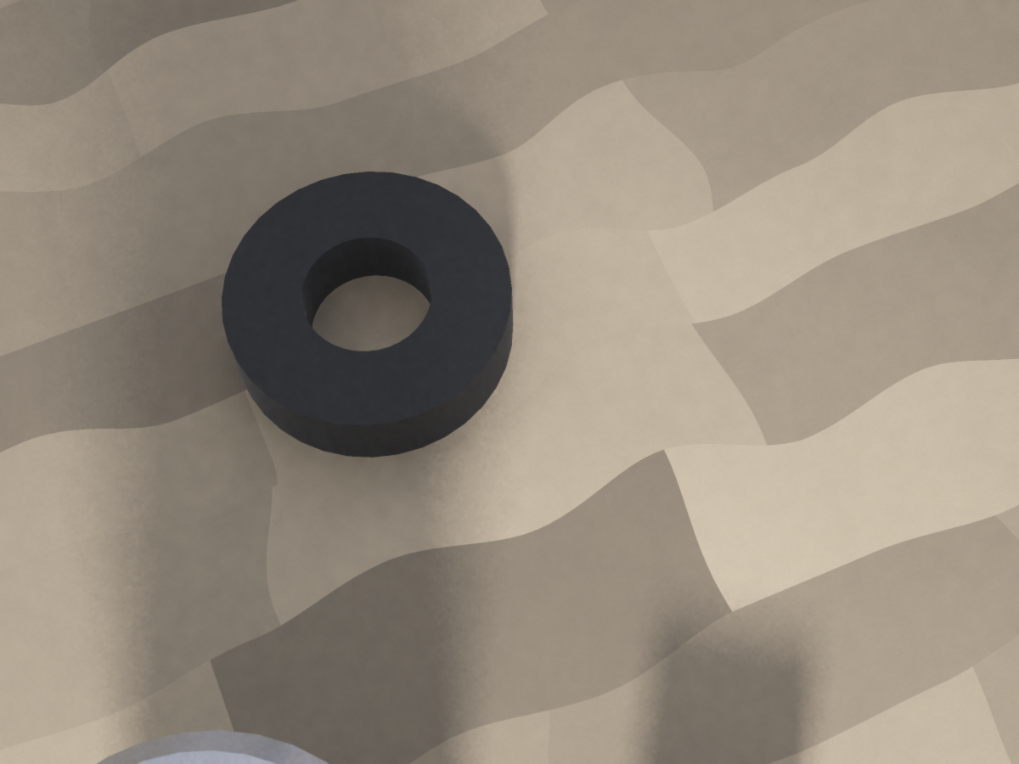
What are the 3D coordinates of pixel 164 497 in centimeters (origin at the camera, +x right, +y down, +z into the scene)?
(-8.4, 2.8, 38.1)

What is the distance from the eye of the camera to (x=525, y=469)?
382mm

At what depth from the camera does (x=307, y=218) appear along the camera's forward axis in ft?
1.288

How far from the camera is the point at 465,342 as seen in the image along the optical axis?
1.235 ft

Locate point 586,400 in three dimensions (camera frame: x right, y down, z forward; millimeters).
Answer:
(19, 5, 390)

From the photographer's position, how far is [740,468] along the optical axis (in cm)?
38.1

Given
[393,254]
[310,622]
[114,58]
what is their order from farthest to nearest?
[114,58]
[393,254]
[310,622]

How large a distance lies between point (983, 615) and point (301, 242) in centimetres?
18.7

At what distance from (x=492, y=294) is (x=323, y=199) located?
52mm

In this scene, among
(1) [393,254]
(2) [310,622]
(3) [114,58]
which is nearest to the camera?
(2) [310,622]

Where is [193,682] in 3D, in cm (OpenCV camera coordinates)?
(-7.3, 6.9, 36.0)

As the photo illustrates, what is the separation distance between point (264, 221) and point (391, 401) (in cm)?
6.1

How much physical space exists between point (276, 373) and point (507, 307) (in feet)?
0.190

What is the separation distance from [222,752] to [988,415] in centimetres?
22.9

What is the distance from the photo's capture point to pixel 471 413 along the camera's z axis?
1.270ft

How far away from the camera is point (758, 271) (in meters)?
0.406

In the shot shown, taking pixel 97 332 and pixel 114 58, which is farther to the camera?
pixel 114 58

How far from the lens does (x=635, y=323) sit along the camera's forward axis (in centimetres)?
39.9

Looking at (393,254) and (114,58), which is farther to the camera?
(114,58)

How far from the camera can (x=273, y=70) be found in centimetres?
43.7

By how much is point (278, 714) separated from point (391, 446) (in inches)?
2.71

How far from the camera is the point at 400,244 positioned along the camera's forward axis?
38.9cm
